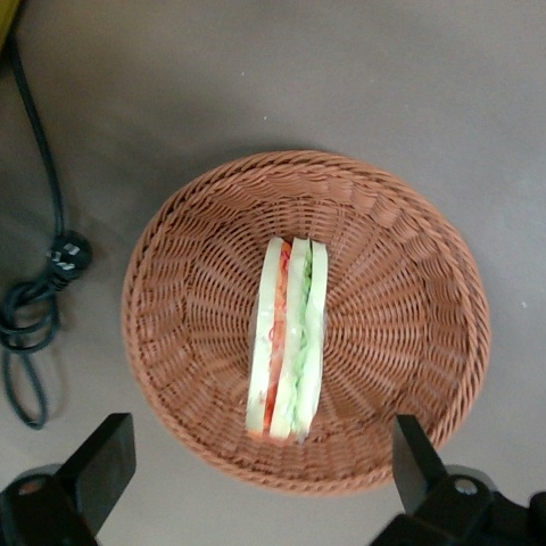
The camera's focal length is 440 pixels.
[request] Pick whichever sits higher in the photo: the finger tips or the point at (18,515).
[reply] The finger tips.
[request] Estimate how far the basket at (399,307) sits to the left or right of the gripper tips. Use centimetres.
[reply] Right by 9.9 centimetres.
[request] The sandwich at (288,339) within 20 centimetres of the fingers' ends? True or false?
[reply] True.
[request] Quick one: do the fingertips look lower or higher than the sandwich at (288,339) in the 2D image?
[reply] Lower.
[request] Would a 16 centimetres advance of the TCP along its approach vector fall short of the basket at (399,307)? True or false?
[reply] True.
